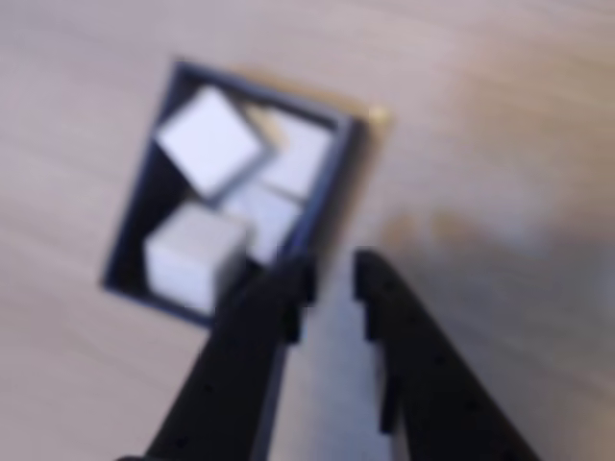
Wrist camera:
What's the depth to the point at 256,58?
Depth: 19.0 centimetres.
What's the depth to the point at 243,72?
Depth: 19.0 centimetres.
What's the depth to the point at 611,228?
Depth: 15.9 centimetres.
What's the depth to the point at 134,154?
Depth: 19.8 centimetres.
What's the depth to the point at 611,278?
Depth: 15.8 centimetres.
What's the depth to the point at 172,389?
Depth: 19.6 centimetres.
